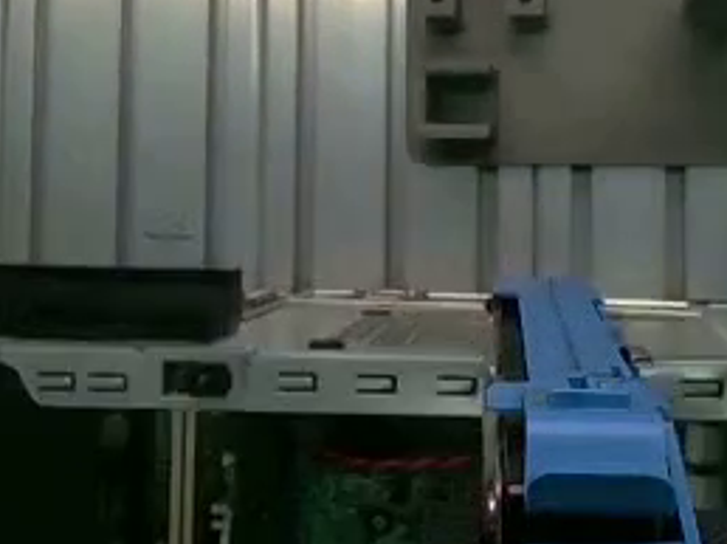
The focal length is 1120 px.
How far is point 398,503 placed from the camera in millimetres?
475

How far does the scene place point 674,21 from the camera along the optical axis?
451 mm

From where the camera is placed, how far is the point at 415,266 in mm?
487

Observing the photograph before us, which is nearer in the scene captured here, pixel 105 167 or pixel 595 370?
pixel 595 370

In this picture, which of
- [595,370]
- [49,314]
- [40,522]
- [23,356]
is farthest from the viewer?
[40,522]

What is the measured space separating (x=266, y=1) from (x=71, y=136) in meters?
0.106

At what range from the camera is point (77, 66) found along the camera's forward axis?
0.510 m

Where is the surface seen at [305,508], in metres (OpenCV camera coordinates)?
(-0.022, 0.096, 0.484)

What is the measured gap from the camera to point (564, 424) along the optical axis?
13.6 centimetres

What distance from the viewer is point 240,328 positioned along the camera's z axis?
0.367m

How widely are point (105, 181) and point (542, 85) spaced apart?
0.648ft

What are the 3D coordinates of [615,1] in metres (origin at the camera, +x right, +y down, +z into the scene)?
(0.106, -0.113, 0.454)

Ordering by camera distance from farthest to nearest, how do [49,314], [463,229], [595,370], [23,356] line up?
[463,229] > [49,314] > [23,356] > [595,370]

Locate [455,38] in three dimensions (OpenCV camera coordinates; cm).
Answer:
(3.9, -9.9, 46.8)

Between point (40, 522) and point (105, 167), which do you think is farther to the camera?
point (105, 167)

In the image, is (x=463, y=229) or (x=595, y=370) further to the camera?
(x=463, y=229)

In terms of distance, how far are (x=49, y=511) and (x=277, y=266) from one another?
0.433ft

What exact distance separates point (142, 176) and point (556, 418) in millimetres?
392

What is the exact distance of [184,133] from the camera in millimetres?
503

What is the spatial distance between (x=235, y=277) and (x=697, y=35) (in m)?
0.223

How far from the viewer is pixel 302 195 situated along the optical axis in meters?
0.496

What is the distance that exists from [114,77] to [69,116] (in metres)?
0.027

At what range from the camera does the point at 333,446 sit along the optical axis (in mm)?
480
